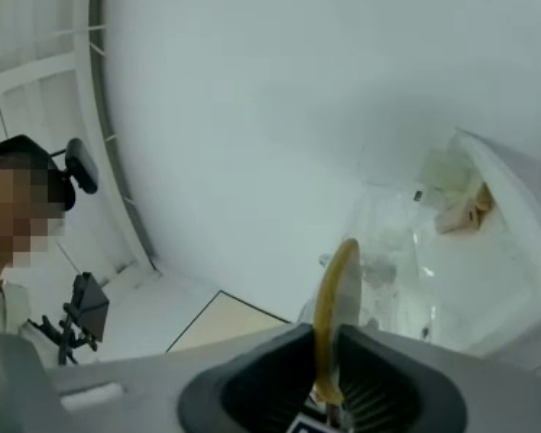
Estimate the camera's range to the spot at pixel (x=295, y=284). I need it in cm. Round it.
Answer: I'd say 104 cm.
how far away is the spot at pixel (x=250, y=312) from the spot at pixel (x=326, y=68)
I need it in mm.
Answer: It comes to 1489 mm.
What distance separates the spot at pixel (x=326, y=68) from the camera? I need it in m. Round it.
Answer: The depth is 0.48 m.
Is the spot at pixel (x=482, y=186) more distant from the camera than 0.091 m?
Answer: Yes.
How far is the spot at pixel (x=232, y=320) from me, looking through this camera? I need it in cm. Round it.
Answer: Around 149 cm.
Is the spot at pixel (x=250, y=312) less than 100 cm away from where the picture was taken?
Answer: No.
